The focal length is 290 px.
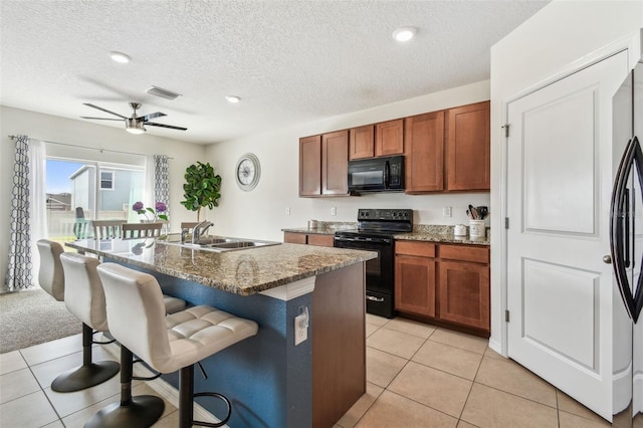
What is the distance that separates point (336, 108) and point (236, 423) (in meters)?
3.58

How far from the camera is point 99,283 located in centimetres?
156

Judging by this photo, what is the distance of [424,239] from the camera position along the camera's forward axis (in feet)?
9.48

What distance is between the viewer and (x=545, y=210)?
197 cm

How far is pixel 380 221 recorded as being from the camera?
3719 millimetres

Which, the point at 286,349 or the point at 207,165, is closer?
the point at 286,349

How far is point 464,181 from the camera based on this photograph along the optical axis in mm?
2855

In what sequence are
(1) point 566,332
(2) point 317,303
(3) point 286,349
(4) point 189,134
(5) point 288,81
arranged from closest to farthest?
1. (3) point 286,349
2. (2) point 317,303
3. (1) point 566,332
4. (5) point 288,81
5. (4) point 189,134

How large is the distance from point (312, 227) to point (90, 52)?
3.07 m

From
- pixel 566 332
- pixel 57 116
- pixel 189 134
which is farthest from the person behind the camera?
pixel 189 134

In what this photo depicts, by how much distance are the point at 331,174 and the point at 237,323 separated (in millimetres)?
2879

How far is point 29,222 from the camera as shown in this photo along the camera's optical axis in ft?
13.3

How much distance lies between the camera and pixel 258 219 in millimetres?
5352

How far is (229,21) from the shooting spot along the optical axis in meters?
2.13

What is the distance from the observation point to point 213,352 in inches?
45.8

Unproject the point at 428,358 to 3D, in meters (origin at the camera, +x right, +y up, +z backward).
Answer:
(0.86, -1.16, -2.31)

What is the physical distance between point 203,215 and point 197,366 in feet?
16.8

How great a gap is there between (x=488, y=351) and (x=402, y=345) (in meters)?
0.70

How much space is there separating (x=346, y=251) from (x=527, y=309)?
1.44 meters

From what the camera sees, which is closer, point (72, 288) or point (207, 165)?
point (72, 288)

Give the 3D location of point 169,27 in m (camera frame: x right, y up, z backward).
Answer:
(-1.16, 1.43, -2.19)

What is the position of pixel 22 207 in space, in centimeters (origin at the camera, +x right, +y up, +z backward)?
(-417, 9, -400)
